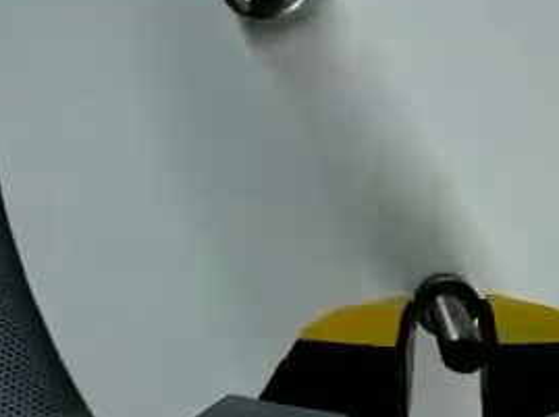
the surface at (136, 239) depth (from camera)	17 cm.
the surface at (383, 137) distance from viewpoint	14 cm.
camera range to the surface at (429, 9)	14 cm.
